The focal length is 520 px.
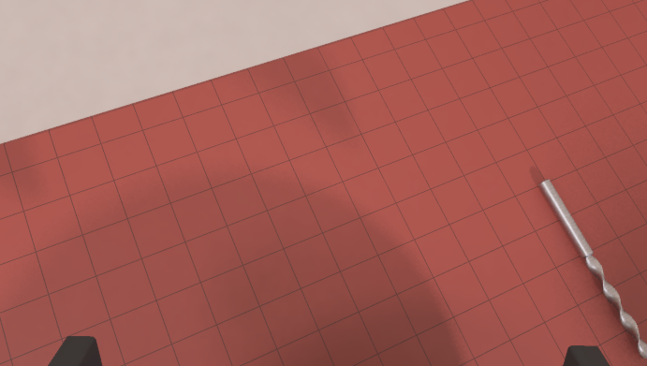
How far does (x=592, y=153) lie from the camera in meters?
0.19

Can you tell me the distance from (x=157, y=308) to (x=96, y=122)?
0.06 m

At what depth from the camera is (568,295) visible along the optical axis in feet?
0.55

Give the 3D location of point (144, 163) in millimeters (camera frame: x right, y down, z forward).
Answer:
(-57, -6, 166)

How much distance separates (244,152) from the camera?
172 mm

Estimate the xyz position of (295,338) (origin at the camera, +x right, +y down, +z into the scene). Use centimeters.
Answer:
(-0.8, 4.6, 15.3)

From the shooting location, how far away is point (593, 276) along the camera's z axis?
172 mm

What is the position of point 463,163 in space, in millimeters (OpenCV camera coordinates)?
(48, -7, 181)

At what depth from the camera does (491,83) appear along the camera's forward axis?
19.4cm

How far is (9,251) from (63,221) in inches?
0.64

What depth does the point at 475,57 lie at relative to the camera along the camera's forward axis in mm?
197

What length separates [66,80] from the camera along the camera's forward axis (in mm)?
1013

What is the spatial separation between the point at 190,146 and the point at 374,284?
0.241ft

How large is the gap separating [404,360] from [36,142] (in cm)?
13.2

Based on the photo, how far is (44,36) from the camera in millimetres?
1040

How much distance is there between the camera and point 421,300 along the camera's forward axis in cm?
16.2
